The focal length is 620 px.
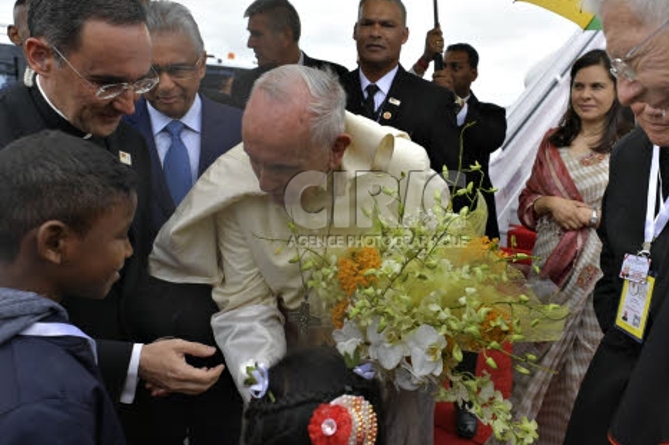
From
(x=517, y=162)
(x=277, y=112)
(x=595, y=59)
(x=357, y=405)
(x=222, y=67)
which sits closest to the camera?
(x=357, y=405)

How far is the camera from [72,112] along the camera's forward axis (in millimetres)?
1980

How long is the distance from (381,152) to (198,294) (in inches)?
31.7

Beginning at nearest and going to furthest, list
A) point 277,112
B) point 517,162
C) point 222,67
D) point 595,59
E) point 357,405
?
1. point 357,405
2. point 277,112
3. point 595,59
4. point 517,162
5. point 222,67

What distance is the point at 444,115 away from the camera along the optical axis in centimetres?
364

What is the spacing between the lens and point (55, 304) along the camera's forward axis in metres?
1.39

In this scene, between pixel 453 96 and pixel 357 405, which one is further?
pixel 453 96

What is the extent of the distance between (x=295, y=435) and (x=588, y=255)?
90.1 inches

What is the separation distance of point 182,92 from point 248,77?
1.43 m

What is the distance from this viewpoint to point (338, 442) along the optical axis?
1.20m

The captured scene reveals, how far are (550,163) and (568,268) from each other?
618 mm

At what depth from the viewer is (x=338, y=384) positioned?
1.40 m

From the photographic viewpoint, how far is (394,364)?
140 centimetres

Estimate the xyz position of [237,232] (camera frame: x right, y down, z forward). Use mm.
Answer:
(-335, 34, 2167)

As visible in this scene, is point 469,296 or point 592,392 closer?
point 469,296

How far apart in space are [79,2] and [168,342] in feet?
3.49

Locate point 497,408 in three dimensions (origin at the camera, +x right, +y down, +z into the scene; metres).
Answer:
(0.40, 0.45, 1.48)

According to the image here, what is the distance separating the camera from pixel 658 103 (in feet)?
4.08

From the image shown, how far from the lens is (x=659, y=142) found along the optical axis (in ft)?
6.13

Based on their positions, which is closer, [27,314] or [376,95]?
[27,314]

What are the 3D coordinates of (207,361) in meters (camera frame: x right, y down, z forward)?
(-0.44, 0.48, 2.16)

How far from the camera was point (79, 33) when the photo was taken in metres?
1.90

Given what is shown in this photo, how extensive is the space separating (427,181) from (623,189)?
2.29 feet
